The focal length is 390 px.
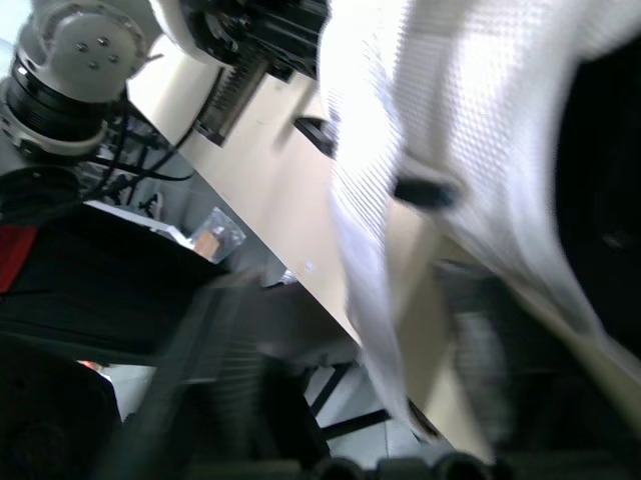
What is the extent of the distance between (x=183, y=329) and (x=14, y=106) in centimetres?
24.6

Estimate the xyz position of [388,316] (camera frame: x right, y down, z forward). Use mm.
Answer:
(14, 16, 85)

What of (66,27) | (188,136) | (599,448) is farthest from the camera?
(188,136)

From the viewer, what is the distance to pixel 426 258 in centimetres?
13.1

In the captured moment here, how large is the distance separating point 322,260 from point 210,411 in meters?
0.108

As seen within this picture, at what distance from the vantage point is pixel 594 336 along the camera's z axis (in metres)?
0.077

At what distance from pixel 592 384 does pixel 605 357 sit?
0.021 meters

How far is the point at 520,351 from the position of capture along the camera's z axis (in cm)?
6.9

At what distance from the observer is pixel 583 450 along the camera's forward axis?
6.0 cm

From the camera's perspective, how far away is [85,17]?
0.196 m

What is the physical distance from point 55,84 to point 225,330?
22.2 cm

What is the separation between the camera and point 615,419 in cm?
6.1

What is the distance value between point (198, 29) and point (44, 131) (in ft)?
0.460

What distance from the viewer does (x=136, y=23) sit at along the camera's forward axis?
0.213 meters

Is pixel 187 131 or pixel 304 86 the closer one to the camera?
pixel 304 86

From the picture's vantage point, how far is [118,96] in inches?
9.70

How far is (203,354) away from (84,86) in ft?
0.726

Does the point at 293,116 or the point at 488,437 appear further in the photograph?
the point at 293,116

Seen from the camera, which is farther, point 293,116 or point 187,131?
point 187,131

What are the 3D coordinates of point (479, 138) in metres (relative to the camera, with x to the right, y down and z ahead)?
(0.028, -0.019, 0.070)

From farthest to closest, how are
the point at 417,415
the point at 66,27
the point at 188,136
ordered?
1. the point at 188,136
2. the point at 66,27
3. the point at 417,415

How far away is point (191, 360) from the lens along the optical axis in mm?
68

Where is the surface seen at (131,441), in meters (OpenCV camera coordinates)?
(-0.029, 0.030, 0.060)
